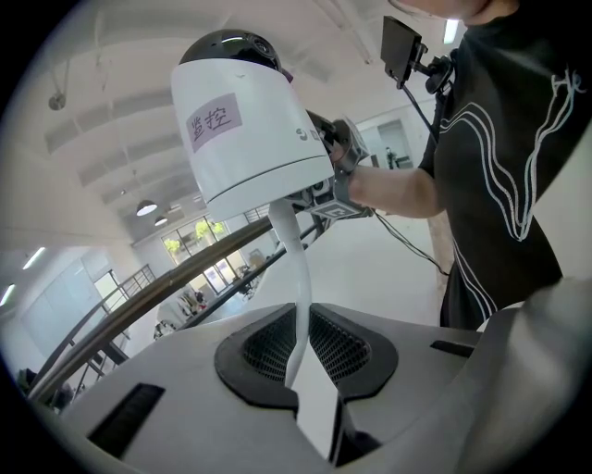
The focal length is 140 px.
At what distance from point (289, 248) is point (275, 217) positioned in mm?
25

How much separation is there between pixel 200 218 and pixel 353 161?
7.587 meters

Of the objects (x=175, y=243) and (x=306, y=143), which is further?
(x=175, y=243)

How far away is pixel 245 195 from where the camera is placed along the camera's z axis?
0.231 ft

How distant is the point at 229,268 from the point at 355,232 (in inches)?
280.10

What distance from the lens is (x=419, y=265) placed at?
0.370 metres

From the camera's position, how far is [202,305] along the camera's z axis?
5844mm

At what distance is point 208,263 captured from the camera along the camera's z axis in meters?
0.549

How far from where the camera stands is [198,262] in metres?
0.519

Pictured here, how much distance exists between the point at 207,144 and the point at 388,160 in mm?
5997

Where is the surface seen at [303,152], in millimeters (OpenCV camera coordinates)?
(2, -47, 72)

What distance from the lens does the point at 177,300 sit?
4984mm

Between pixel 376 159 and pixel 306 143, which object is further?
pixel 376 159

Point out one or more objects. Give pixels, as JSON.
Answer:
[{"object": "thin white stalk", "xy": [302, 276]}]

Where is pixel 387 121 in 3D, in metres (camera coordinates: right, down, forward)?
(2.816, -3.709, 3.345)

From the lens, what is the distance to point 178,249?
5.350m

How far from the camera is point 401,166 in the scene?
4.155m

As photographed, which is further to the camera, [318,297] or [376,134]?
[376,134]
